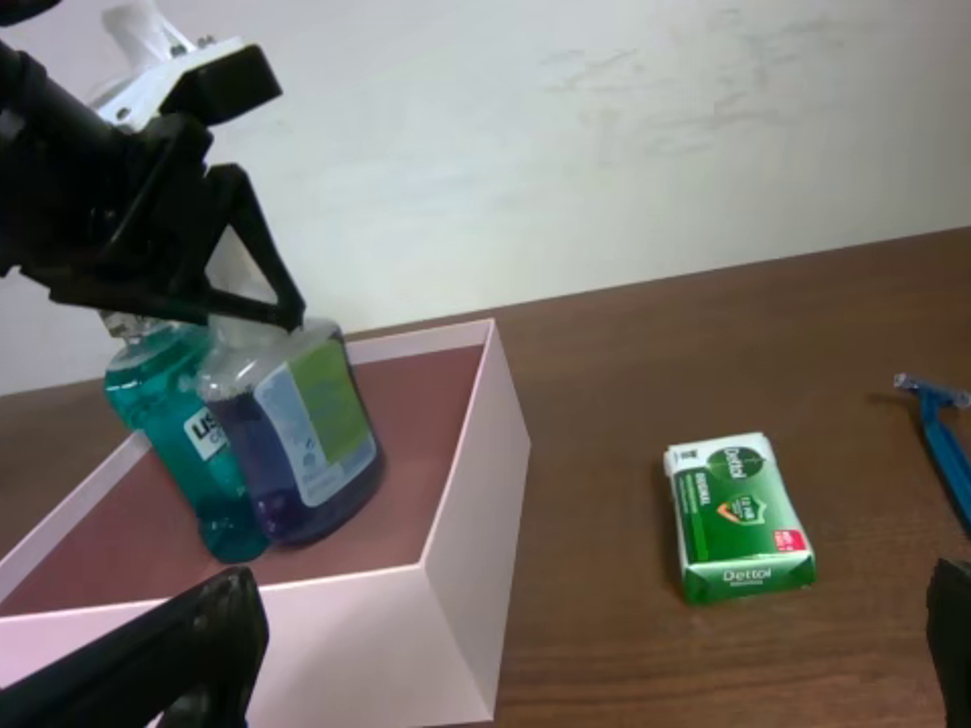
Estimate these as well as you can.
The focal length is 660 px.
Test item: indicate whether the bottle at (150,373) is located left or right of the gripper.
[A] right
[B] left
B

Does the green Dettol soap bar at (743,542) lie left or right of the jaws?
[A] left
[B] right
B

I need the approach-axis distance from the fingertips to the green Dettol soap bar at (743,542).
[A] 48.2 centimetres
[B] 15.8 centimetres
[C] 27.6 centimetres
B

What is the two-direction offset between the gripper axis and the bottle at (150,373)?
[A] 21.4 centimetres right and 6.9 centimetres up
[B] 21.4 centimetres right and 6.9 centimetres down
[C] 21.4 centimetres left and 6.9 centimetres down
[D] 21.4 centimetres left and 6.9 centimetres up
C

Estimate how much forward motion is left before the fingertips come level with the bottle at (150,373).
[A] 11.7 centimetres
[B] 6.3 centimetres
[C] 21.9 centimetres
C

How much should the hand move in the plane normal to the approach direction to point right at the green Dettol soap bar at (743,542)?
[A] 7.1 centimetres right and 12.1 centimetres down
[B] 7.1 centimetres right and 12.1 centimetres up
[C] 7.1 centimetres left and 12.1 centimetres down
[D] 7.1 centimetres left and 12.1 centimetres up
A

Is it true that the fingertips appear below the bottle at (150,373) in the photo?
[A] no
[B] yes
B

